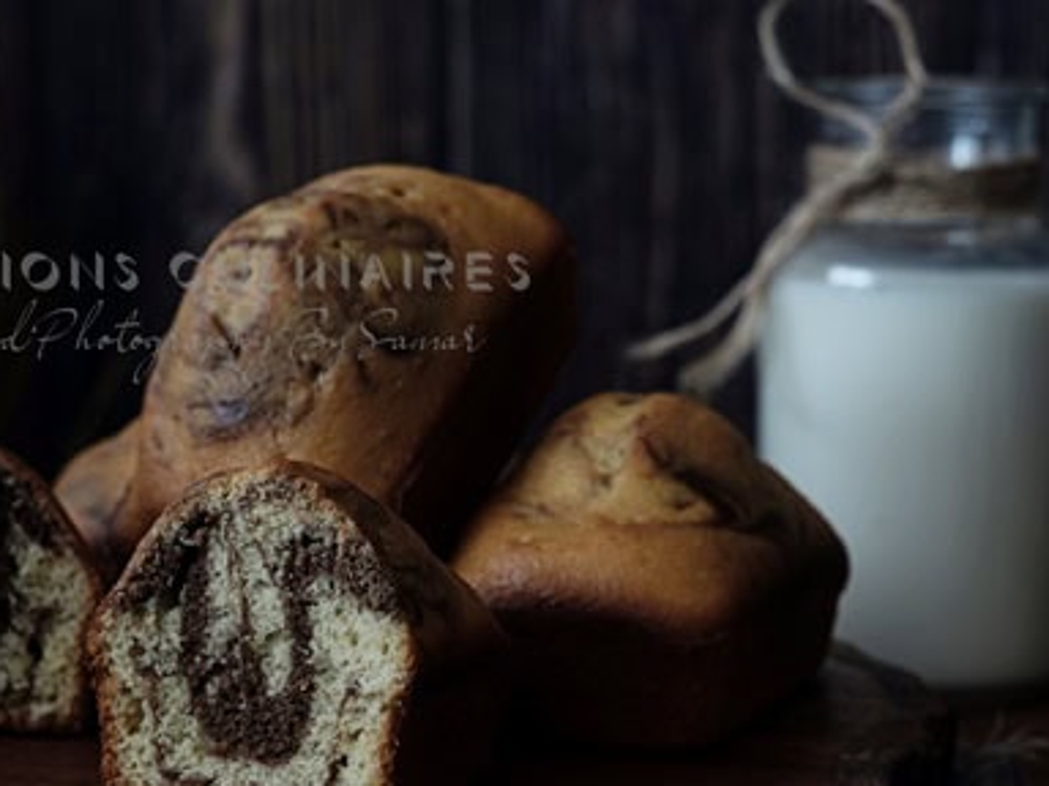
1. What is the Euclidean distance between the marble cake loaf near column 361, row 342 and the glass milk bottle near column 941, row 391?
0.199 m
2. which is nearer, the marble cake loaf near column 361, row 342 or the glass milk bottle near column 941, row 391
The marble cake loaf
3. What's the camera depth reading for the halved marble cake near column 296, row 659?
0.695 m
